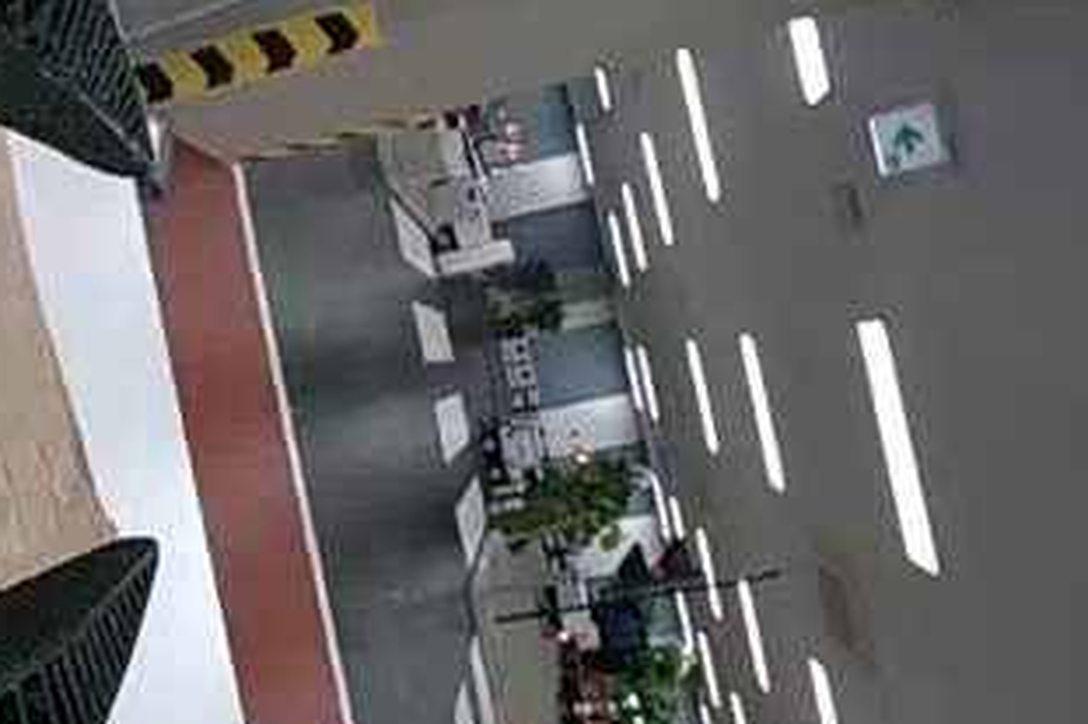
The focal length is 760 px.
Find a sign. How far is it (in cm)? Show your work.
Position in the image: (911, 141)
Endpoints: (899, 106), (914, 168)
Size in pixels = √((914 − 899)² + (168 − 106)²) = 64 px
Physical size ≈ 23.1 cm
Distance = focal length × physical size ÷ size in pixels = 760 × 23.1 ÷ 64 = 274.3 cm
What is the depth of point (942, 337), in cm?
316.3
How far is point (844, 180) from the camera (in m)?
3.751
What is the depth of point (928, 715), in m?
4.097
